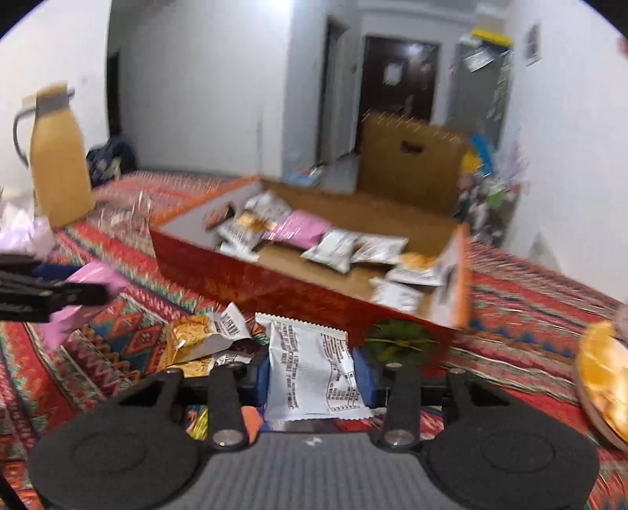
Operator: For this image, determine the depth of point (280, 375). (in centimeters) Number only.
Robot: 12.1
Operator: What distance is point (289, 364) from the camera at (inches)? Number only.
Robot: 4.9
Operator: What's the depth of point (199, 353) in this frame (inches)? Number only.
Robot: 8.5
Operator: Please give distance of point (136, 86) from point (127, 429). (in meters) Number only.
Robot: 4.408
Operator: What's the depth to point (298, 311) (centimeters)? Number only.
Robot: 24.5
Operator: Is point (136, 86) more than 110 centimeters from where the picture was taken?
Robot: Yes
